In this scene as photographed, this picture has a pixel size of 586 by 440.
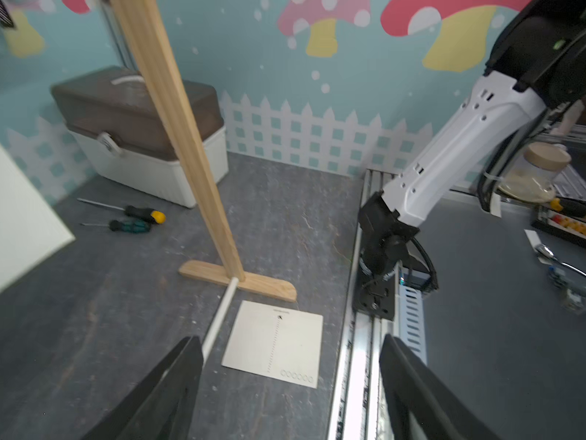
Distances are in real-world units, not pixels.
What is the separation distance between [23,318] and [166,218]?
0.880 ft

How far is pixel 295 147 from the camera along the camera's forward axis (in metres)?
0.733

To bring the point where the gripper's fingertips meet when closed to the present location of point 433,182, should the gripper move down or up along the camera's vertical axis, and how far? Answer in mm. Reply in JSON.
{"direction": "up", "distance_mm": 96}

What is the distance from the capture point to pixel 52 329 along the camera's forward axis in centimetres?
38.6

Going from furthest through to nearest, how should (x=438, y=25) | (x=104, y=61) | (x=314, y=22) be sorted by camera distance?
(x=104, y=61) → (x=314, y=22) → (x=438, y=25)

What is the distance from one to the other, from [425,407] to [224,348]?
368 mm

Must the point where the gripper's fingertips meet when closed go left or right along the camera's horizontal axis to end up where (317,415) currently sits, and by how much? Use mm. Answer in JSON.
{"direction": "right", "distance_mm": 33}

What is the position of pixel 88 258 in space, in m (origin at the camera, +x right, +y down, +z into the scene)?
(-0.403, 0.070, 0.476)

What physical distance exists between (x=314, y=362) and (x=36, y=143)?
74.9 centimetres

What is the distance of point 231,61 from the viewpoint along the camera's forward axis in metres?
0.625

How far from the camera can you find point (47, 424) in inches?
12.26

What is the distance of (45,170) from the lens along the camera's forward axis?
22.95 inches

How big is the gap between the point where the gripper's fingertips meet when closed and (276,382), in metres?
0.304

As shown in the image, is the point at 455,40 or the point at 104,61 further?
the point at 104,61

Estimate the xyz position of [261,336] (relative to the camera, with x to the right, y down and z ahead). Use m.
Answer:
(-0.050, 0.171, 0.392)

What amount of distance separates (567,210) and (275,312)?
719 mm

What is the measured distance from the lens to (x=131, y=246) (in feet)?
1.639

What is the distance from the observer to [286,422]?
1.056 feet

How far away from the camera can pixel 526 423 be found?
0.332 metres

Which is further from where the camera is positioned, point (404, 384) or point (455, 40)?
point (455, 40)

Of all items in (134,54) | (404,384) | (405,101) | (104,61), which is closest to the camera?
(404,384)

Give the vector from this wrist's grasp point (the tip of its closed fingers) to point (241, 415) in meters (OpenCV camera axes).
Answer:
(-0.065, 0.190, 0.228)

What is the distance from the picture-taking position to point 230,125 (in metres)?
0.753

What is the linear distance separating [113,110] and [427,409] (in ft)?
1.994

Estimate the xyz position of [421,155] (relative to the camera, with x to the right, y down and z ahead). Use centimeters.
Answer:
(17.9, -8.4, 34.5)

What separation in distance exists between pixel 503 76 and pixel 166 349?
0.553 metres
